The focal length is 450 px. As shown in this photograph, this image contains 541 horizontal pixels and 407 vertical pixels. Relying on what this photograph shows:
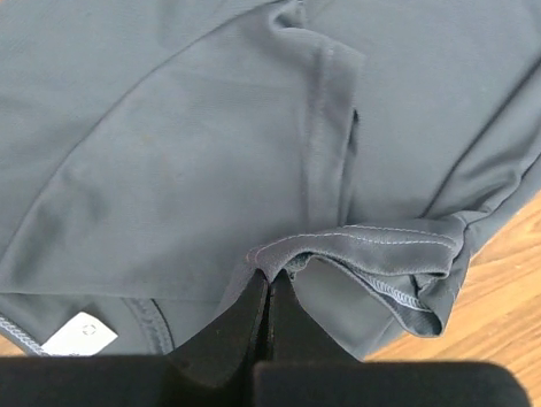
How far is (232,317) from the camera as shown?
0.327 ft

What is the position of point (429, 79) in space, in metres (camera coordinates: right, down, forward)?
(0.084, -0.065, 0.236)

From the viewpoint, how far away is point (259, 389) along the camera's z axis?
31 millimetres

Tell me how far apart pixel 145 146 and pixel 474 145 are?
0.175 m

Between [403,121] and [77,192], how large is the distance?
0.165 meters

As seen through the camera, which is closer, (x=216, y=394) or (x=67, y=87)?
(x=216, y=394)

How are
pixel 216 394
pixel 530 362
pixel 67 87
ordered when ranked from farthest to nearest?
pixel 530 362, pixel 67 87, pixel 216 394

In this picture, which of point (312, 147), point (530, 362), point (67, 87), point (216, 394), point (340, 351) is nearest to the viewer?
point (216, 394)

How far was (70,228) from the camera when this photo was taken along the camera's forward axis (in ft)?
0.687

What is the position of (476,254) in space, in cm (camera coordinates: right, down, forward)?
(12.5, 3.1, 26.6)

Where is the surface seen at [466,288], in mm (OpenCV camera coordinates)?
(121, 52, 269)

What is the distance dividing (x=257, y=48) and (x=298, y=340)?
0.155 m

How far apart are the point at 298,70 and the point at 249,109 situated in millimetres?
29

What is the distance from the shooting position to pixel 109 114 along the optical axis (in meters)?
0.206

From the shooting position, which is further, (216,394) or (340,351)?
(340,351)

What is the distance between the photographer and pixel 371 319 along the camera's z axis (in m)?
0.248

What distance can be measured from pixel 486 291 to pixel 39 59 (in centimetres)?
27.1

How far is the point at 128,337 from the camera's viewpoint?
22.8 cm

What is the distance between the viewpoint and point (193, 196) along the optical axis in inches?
8.66

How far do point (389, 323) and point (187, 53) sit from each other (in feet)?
0.584

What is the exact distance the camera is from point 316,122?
22.2 cm

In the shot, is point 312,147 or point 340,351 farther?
point 312,147

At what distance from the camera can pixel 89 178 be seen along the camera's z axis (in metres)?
0.208
